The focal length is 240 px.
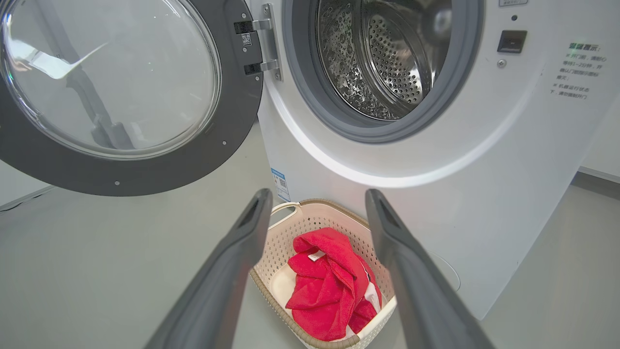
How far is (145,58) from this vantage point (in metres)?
0.363

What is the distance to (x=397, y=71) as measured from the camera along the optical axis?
646 millimetres

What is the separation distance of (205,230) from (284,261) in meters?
0.322

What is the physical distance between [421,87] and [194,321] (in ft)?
2.263

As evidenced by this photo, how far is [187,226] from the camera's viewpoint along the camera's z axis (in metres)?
0.767

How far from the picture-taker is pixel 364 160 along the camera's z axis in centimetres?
46.0

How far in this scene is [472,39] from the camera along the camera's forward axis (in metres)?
0.253

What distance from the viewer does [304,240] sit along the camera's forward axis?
512 mm

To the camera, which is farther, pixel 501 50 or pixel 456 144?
pixel 456 144

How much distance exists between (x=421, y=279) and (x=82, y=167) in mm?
471

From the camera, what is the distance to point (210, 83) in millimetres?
435

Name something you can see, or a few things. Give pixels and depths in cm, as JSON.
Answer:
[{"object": "washing machine door", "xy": [233, 135], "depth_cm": 50.1}]

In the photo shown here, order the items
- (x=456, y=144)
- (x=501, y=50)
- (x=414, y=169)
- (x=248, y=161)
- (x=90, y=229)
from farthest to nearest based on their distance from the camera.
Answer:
(x=248, y=161)
(x=90, y=229)
(x=414, y=169)
(x=456, y=144)
(x=501, y=50)

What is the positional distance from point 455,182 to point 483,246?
11.1 cm

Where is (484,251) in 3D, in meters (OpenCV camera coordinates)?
(0.264, 0.090, 0.345)

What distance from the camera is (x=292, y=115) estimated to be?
538 mm

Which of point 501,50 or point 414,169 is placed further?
point 414,169

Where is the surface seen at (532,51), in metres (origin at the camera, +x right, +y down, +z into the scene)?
(0.218, -0.136, 0.216)
